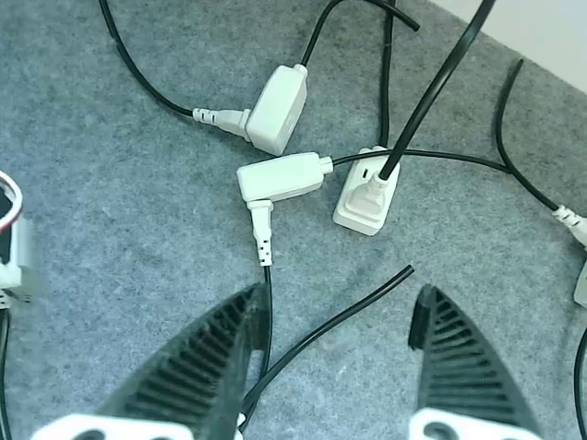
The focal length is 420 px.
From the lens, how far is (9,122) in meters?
0.272

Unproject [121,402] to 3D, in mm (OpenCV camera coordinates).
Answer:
(-33, 35, 81)

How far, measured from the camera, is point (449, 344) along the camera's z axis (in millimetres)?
99

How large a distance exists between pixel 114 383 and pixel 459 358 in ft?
0.692

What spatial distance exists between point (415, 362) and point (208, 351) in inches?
7.50

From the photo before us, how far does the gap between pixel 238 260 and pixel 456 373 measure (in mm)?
185

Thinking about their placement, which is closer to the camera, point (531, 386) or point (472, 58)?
point (531, 386)

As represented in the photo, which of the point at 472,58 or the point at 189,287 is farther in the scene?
the point at 472,58

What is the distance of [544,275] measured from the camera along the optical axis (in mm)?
271

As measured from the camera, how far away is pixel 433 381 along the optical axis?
88mm

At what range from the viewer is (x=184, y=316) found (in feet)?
0.822

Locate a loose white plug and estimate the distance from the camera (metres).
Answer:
(276, 111), 0.253 metres

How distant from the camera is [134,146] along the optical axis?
274mm

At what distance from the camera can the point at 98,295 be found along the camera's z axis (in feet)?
0.822

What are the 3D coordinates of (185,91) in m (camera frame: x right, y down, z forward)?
(-0.073, -0.087, 0.287)

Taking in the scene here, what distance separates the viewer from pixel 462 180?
0.284 meters

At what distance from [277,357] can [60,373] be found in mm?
122
